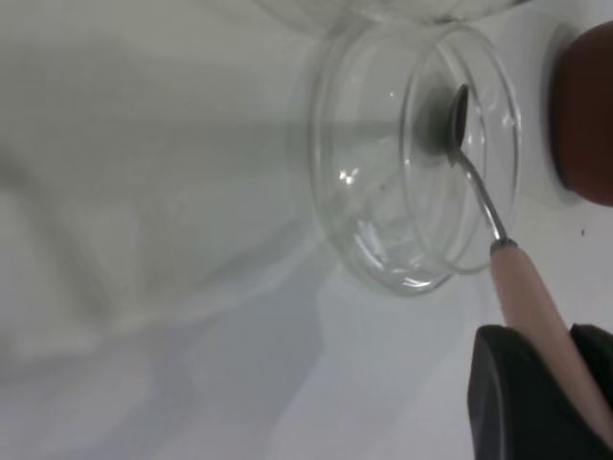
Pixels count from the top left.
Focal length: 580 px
Along the viewing direction, how far away is point [234, 211], in inches? No need to be exact. Answer in a sentence. Answer: In this image, the depth of point [234, 211] is roughly 6 inches.
What's the depth of point [559, 239] in this frame, in inches? No need to be exact. Tell me briefly. Answer: Point [559, 239] lies at roughly 12 inches from the camera.
Calculate the distance from point [234, 211] to point [326, 54]. (Unit: inches) No need to be exact. Tell me briefly. Answer: The distance from point [234, 211] to point [326, 54] is 2 inches.
Estimate the camera's range to point [24, 435]. (Unit: inches) No need to be exact. Tell me briefly. Answer: The camera depth at point [24, 435] is 4 inches.
